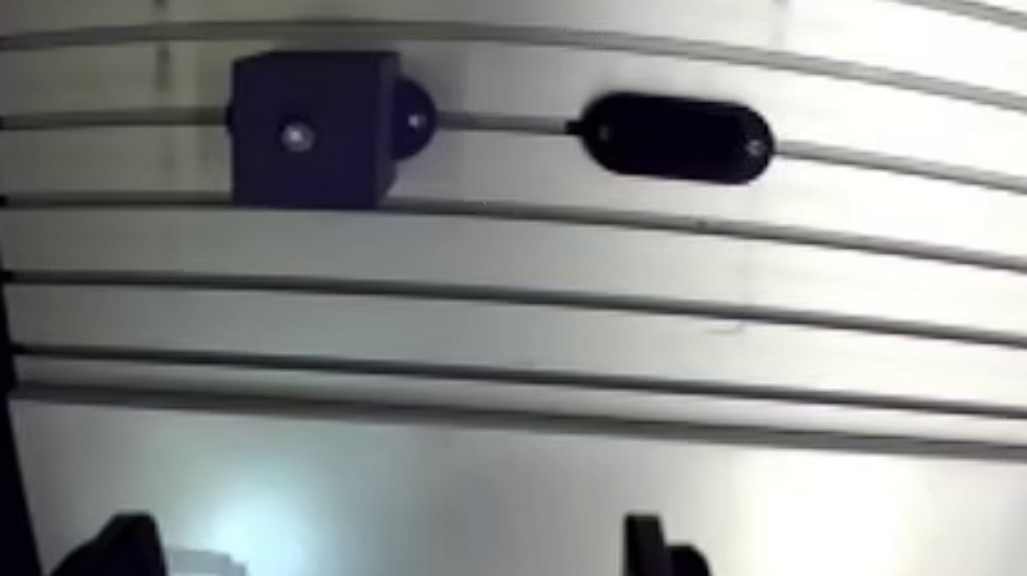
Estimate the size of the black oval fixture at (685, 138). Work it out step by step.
Physical size ≈ 10.9 cm
Edge pixels: (571, 127), (770, 147)
Size in pixels = sqrt((770 - 571)^2 + (147 - 127)^2) = 200 px
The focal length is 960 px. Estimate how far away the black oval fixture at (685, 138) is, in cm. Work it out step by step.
Distance from the camera = focal length * physical size / size in pixels = 960 * 10.9 / 200 = 52.3 cm
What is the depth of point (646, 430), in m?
0.58
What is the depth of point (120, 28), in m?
0.48
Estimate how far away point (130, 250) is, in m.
0.53
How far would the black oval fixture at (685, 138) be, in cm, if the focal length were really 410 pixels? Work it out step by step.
Distance from the camera = focal length * physical size / size in pixels = 410 * 10.9 / 200 = 22.3 cm
